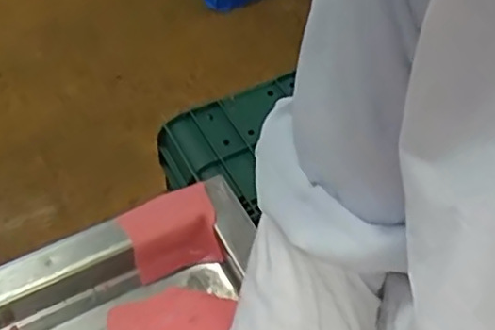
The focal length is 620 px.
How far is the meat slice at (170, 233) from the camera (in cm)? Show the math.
Edge pixels: (130, 240), (215, 213)
Physical size ≈ 8.4 cm
Apparent size = √((215 − 130)² + (240 − 213)²) = 89 px
Distance = focal length × physical size / apparent size = 620 × 8.4 / 89 = 58.5 cm
